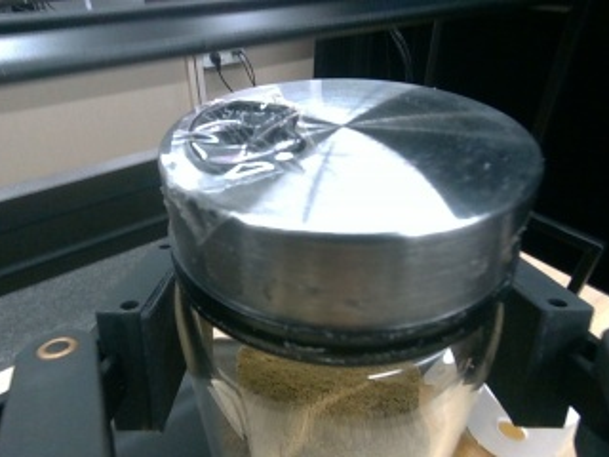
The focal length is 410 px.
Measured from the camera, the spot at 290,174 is 61 mm away.
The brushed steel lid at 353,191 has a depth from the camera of 57 mm.
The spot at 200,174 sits 60 mm from the camera.
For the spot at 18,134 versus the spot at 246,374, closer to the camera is the spot at 246,374.
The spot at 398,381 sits 63 mm from the camera.
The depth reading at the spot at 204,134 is 71 mm.
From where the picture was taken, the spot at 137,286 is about 76 mm away.
